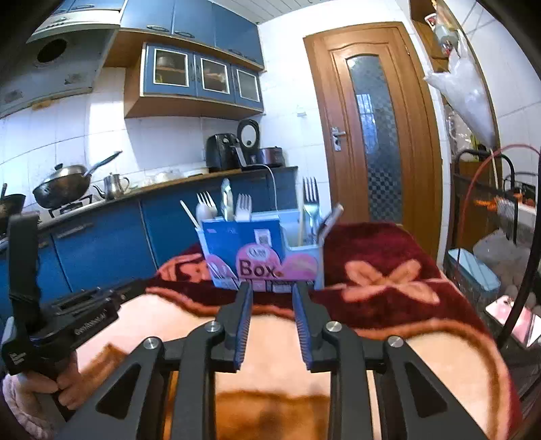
### How far back is the spot at pixel (127, 220) relative to the red flowered blanket located at (389, 271), as seen by the camera?
The gap is 32.8 cm.

### What is the distance between the spot at pixel (249, 59) and the red flowered blanket located at (389, 271), measured point to point?
I'd say 178.2 cm.

### camera to the spot at pixel (309, 83) longer than camera to the pale blue utensil box located at (264, 257)? Return a boolean.
true

### Say the depth of the spot at pixel (122, 350).
Depth: 18.8 cm.

### How far off is the spot at pixel (315, 196) from whoever took this picture?
30.4 cm.

